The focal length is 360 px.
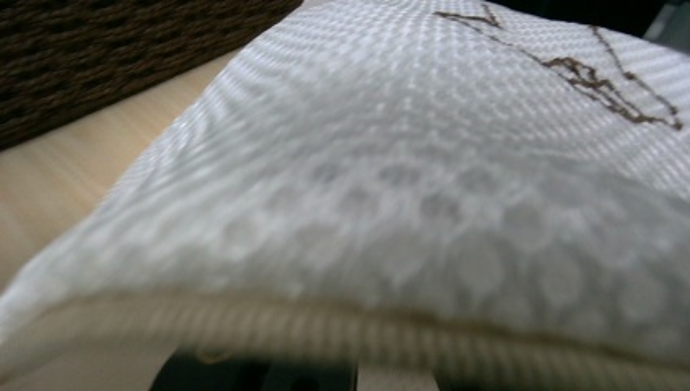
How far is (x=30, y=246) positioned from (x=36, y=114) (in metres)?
0.093

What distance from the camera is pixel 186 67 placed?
0.898ft

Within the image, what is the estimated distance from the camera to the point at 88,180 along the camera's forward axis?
0.201 meters

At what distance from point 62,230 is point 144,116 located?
95 mm

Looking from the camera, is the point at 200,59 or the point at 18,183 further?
the point at 200,59

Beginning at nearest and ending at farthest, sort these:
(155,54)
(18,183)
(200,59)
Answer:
(18,183)
(155,54)
(200,59)

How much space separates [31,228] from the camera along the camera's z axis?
178 mm

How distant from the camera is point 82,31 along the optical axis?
0.211 metres

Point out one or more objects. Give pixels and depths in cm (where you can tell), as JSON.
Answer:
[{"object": "basket", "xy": [122, 49], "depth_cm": 23.3}, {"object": "mesh bag", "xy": [407, 163]}]

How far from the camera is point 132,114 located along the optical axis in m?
0.241

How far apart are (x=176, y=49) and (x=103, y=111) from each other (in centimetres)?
6.8

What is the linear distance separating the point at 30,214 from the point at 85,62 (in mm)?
100

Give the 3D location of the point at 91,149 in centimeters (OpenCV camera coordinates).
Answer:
(-15.7, -2.9, 21.8)

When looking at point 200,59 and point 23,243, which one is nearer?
point 23,243

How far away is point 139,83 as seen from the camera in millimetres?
253

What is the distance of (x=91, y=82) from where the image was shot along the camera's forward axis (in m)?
0.229

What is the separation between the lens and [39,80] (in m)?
0.208

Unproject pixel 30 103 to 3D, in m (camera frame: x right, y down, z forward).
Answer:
(-0.188, -0.055, 0.210)
